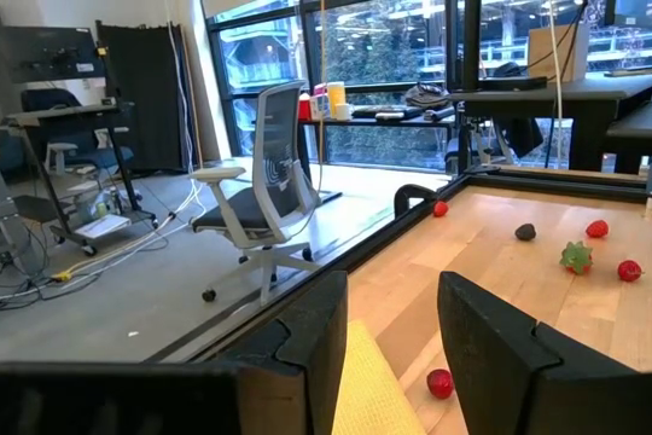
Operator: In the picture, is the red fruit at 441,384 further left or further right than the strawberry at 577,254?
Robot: Left
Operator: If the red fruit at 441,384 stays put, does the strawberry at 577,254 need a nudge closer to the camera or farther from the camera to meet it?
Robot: Closer
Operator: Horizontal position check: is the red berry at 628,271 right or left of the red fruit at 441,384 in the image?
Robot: Right
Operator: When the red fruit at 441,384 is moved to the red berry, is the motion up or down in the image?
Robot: Up
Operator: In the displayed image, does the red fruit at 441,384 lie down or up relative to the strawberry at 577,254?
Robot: Down
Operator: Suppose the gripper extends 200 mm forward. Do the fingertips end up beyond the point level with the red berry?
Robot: Nope
